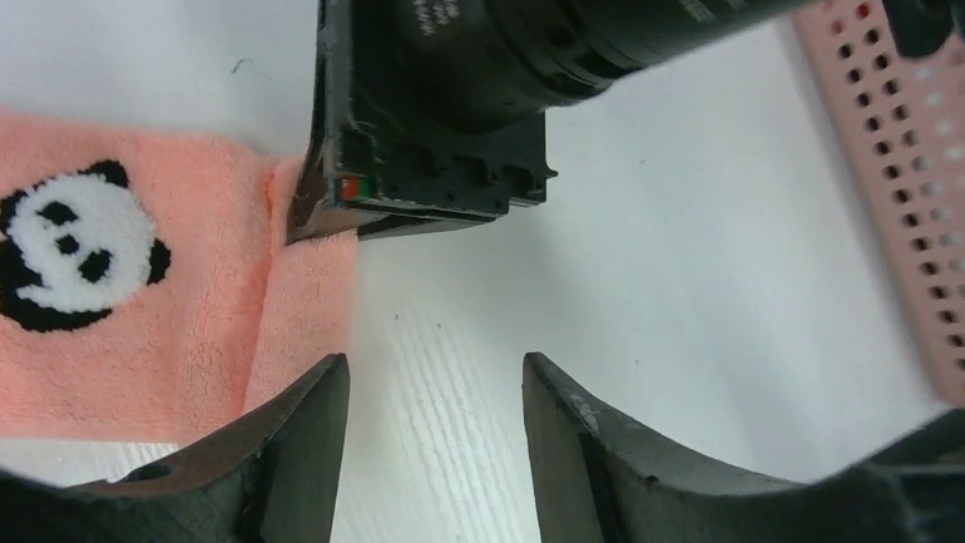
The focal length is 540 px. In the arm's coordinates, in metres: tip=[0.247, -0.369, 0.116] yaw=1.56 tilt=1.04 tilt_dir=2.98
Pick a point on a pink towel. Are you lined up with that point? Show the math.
Pink towel: at (118, 309)
Where the gripper would land if lowered vertically: (383, 369)
Error right in the image ≈ -0.109 m
Error up in the image ≈ 0.025 m
Image right, in the arm's axes = (cos(yaw), sin(yaw)) = (cos(1.56), sin(1.56)) = (0.011, 1.000)
Image up, in the arm's axes = (-sin(yaw), cos(yaw)) = (-1.000, 0.011)
Move = error right * image right + error up * image up = -0.109 * (0.011, 1.000) + 0.025 * (-1.000, 0.011) = (-0.026, -0.109) m
New position = tip + move = (0.247, -0.369) + (-0.026, -0.109) = (0.221, -0.478) m
Distance to move = sqrt((-0.026)^2 + (-0.109)^2) = 0.112 m
Lined up (within 0.02 m)? 0.112 >= 0.02, so no
